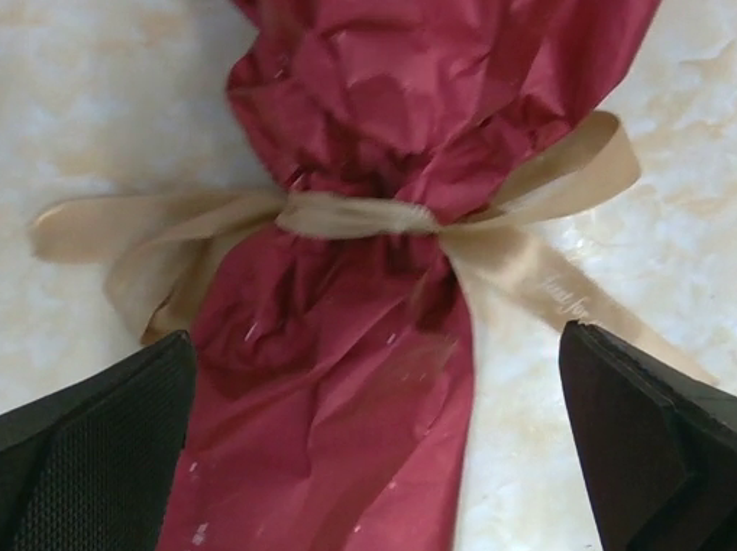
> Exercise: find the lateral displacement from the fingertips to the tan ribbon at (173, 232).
Left 8.3 cm.
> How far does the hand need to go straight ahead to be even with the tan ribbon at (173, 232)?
~8.3 cm.
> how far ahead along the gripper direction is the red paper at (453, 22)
~8.7 cm.
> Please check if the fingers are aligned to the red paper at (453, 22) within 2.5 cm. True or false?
False.
